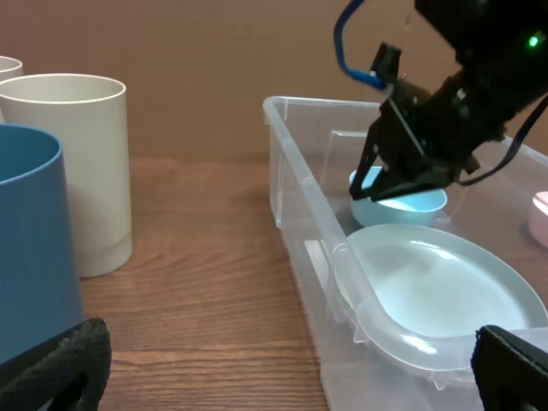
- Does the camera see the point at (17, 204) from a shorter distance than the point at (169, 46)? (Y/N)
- Y.
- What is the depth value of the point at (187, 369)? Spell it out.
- Twenty-eight centimetres.
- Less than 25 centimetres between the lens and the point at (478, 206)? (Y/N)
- N.
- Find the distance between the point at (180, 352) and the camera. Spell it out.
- Twenty-nine centimetres.
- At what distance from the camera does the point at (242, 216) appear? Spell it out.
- Forty-seven centimetres.
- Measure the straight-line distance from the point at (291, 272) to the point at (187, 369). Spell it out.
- Fourteen centimetres.
